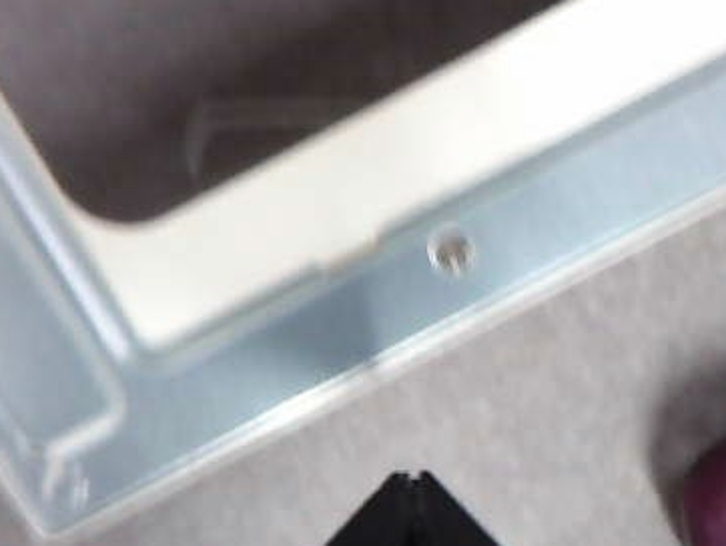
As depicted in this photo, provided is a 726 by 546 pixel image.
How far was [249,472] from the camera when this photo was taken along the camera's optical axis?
212 mm

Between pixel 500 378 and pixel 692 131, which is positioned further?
pixel 500 378

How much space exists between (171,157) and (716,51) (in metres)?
0.11

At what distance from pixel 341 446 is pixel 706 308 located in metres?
0.09

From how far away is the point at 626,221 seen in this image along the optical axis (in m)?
0.15

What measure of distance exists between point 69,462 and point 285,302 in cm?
4.6

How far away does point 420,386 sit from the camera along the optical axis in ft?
0.69

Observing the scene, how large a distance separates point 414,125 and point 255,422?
2.23 inches

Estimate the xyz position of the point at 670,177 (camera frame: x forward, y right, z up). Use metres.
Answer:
(0.152, 0.052, 0.016)

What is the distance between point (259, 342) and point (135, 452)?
28 mm

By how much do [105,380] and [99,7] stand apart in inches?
3.25

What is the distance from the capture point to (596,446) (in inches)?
8.41

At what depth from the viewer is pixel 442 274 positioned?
0.15 m

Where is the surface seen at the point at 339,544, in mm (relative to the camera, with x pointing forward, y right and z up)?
(104, -3, -31)

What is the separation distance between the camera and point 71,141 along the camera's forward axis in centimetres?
19.7

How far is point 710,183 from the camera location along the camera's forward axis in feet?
0.50

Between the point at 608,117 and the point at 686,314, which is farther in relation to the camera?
the point at 686,314

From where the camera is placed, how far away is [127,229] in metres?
0.15

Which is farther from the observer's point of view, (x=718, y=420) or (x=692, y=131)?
(x=718, y=420)

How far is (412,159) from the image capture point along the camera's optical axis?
15.2 cm

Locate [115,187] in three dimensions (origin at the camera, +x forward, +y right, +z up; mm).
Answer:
(199, -53, 18)
